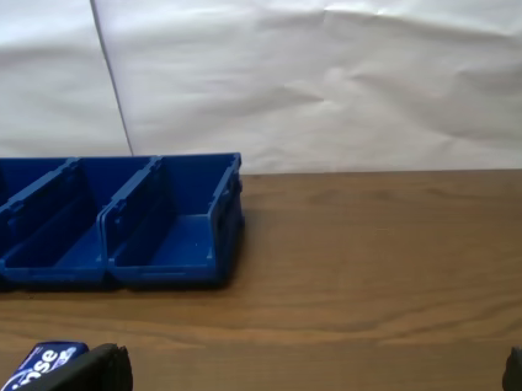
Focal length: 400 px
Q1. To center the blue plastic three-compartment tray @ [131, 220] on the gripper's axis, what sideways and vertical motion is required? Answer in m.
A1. left: 0.188 m; down: 0.105 m

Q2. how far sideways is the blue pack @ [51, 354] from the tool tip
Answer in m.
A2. left: 0.191 m

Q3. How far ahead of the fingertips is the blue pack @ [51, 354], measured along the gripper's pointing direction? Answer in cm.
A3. 12.5 cm

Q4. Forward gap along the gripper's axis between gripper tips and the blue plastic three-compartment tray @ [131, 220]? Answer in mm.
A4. 264 mm

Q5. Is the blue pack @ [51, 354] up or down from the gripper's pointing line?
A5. down

